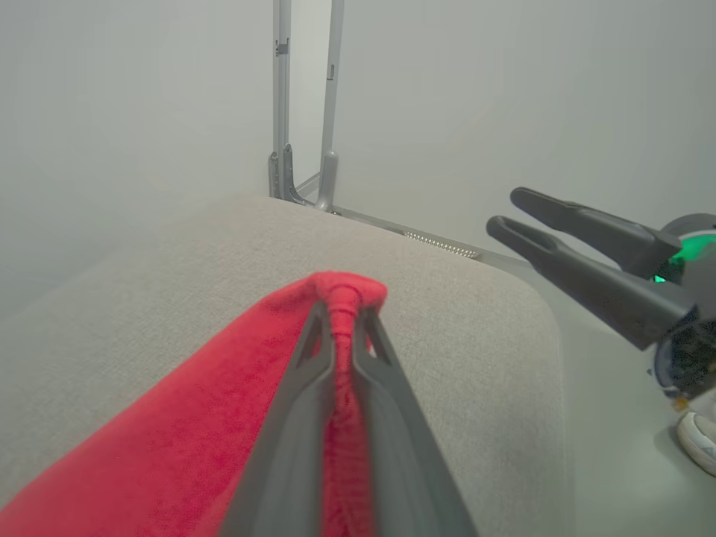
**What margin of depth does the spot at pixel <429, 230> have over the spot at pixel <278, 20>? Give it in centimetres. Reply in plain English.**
Close to 16.9 centimeters.

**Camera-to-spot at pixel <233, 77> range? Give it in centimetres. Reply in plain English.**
79.1 centimeters or so.

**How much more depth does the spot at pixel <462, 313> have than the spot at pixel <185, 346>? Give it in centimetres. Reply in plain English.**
9.0 centimeters, approximately.

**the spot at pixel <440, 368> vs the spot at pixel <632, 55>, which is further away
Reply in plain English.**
I think the spot at pixel <632, 55>.

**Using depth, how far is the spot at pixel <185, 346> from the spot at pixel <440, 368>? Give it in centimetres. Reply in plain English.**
Approximately 21.8 centimeters.

